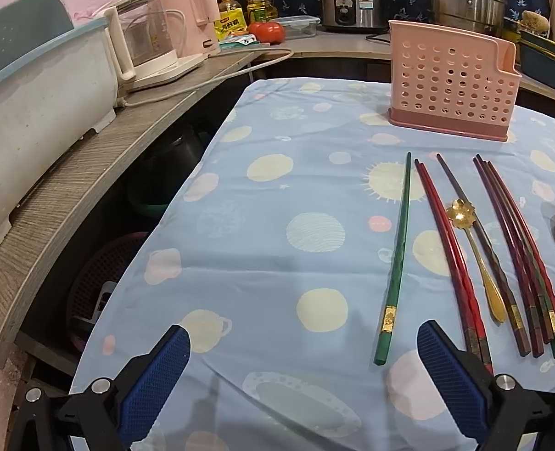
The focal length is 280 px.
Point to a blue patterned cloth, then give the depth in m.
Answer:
[301, 229], 0.240 m

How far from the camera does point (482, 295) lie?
0.542 feet

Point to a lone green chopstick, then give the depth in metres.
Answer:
[395,261], 0.201 metres

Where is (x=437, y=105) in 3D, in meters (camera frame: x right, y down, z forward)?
(0.206, -0.162, 0.305)

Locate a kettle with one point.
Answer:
(149, 50)

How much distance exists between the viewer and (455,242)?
0.198m

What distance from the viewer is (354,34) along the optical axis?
2.496ft

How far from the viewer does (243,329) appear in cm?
18.5

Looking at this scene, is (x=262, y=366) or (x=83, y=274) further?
(x=83, y=274)

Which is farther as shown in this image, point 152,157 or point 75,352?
point 152,157

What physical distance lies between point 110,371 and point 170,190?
47.2cm

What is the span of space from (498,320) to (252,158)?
30.4cm

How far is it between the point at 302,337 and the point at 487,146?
340mm

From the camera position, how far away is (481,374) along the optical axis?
62 mm

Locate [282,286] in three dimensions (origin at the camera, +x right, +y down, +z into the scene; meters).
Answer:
(0.003, 0.045, 0.204)

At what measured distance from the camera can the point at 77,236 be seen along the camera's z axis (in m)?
0.527

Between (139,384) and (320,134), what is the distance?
0.342 meters

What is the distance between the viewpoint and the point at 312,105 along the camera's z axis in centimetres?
42.2

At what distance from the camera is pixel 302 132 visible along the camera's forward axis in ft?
1.182

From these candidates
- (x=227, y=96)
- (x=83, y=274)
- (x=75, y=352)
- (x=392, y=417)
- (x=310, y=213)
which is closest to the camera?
(x=392, y=417)

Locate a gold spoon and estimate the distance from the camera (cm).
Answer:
(478, 256), 18.7 cm

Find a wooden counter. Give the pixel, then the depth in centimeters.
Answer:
(71, 183), 27.0 centimeters

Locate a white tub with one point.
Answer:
[12,128]
